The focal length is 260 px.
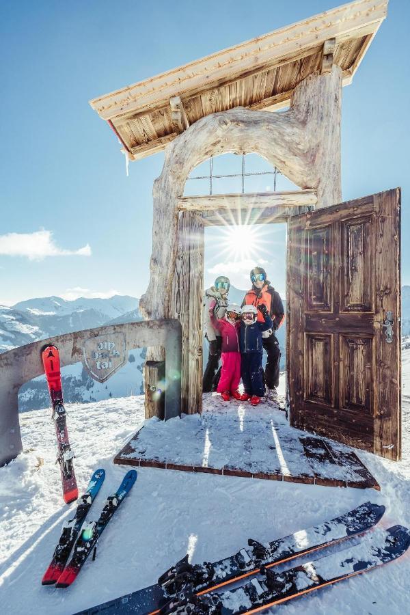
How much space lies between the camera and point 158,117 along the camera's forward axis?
4367mm

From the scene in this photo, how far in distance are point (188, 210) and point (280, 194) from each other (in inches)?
53.4

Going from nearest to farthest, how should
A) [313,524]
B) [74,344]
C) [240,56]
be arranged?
[313,524] < [74,344] < [240,56]

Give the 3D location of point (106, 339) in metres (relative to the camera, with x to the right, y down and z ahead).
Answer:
(-1.17, 0.38, 3.04)

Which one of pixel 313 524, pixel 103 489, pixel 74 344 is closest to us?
pixel 313 524

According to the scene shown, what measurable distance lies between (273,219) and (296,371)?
90.2 inches

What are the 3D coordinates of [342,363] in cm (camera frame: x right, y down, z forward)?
(164, 66, 306)

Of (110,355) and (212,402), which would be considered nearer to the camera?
(110,355)

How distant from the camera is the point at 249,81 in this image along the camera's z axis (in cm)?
404

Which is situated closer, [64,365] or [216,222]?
[64,365]

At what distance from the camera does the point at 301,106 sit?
12.8 feet

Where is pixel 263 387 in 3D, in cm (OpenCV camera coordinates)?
(105, 144, 461)

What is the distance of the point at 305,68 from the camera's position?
3883 millimetres

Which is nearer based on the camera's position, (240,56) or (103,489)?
(103,489)

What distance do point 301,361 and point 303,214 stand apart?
77.5 inches

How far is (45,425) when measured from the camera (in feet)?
13.0

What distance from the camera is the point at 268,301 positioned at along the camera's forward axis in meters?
5.11

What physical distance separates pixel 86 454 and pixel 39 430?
148 cm

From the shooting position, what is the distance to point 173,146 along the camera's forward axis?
13.3ft

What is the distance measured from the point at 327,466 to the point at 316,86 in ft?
16.3

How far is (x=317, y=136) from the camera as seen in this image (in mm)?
3711

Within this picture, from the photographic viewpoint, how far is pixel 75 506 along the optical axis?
6.82 feet

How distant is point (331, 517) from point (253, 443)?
108 centimetres
